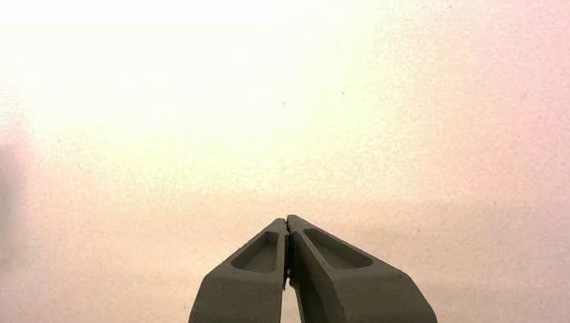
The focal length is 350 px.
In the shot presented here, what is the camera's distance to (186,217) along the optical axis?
11.73 inches

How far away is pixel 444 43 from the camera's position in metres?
0.33

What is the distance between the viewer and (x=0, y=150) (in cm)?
33.1

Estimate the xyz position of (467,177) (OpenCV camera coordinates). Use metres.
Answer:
(0.148, 0.013, 0.290)

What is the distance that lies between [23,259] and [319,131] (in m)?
0.29

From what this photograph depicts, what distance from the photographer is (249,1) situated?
35.6cm

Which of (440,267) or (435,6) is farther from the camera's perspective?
(435,6)

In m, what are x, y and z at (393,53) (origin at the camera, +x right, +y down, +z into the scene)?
(0.099, -0.099, 0.327)

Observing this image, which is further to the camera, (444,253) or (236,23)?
(236,23)

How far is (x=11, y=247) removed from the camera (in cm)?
30.2

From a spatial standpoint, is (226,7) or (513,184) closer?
(513,184)

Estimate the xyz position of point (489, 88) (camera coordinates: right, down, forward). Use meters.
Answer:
(0.177, -0.064, 0.311)

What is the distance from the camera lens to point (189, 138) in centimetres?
31.8

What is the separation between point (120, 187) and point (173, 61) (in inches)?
5.24

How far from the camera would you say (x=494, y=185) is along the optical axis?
0.29m

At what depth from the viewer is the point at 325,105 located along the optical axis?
318 mm

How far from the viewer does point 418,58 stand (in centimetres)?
32.4

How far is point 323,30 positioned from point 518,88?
0.18m

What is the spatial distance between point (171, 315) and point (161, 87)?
0.21 metres

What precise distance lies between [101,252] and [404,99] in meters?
0.30

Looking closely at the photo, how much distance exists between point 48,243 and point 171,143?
5.56 inches
